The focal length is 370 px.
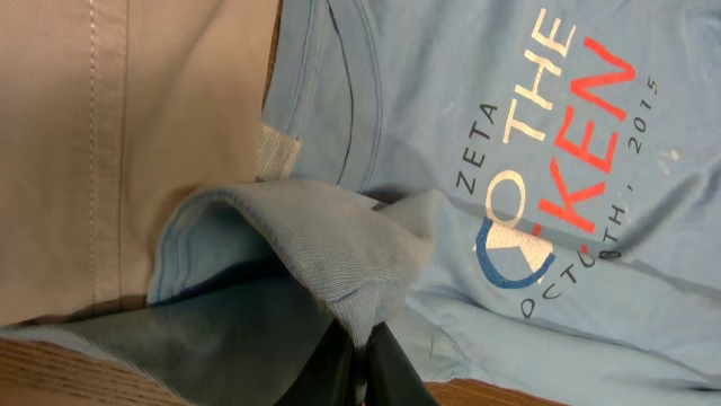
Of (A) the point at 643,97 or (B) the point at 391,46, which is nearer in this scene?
(B) the point at 391,46

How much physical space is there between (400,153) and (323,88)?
0.162ft

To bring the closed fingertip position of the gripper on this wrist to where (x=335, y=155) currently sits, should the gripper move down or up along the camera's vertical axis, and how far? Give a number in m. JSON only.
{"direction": "up", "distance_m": 0.057}

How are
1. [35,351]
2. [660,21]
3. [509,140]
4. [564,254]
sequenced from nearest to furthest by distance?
1. [35,351]
2. [509,140]
3. [564,254]
4. [660,21]

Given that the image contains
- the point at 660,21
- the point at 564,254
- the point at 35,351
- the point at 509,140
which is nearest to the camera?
the point at 35,351

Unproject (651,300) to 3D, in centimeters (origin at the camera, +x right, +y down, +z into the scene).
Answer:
(21.7, 7.2, 27.1)

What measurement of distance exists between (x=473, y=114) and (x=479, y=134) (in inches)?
0.46

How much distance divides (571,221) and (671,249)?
0.11 metres

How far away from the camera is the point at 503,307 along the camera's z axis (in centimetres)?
21.8

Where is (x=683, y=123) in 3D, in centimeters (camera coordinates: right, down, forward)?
(24.1, -6.0, 27.1)

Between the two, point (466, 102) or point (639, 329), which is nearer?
point (466, 102)

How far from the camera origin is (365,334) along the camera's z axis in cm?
8.3

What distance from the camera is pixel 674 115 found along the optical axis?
0.27m

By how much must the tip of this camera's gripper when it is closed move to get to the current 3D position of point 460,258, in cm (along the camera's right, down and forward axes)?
(5.5, -0.4, 10.4)

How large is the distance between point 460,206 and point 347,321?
5.31 inches

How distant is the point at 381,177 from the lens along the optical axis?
18.4cm

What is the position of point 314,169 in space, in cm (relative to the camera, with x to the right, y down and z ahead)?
(-2.2, -1.6, 17.3)

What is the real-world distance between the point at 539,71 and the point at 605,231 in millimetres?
120

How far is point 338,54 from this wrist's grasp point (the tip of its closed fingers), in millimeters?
129

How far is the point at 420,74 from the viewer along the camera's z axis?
187 mm

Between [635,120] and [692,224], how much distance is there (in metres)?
0.11

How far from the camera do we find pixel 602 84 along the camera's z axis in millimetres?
239

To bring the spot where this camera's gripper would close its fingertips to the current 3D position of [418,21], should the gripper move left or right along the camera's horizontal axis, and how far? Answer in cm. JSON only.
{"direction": "right", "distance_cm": 3.0}

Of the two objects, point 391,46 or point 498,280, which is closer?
point 391,46

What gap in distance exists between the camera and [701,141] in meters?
0.28

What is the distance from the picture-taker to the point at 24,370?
16.5 centimetres

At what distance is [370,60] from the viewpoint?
0.18 meters
